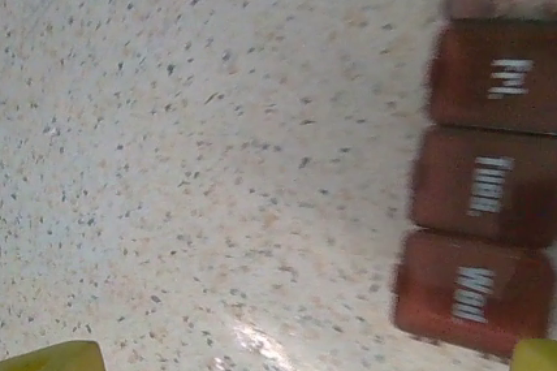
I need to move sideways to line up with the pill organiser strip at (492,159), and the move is 49 mm right.
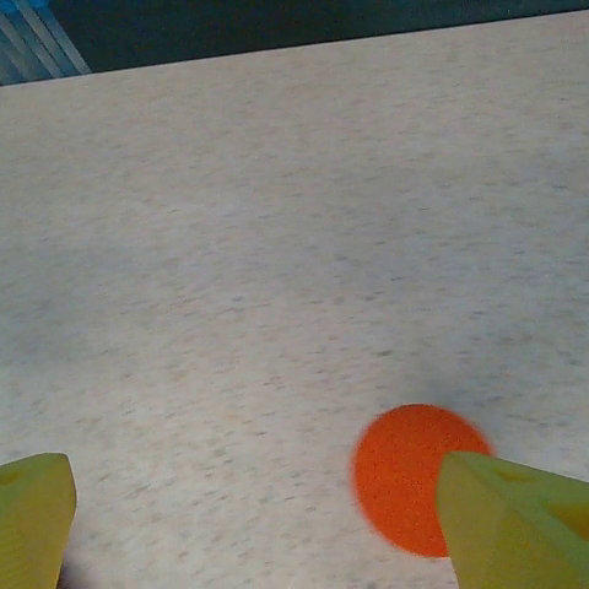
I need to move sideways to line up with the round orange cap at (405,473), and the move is 54 mm right.
